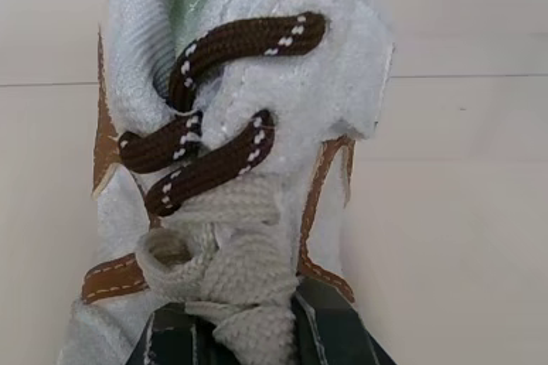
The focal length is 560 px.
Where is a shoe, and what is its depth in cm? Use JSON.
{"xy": [247, 53], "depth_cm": 7.2}
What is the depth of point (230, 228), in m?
0.078
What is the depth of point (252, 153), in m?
0.074
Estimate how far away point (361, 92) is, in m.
0.084
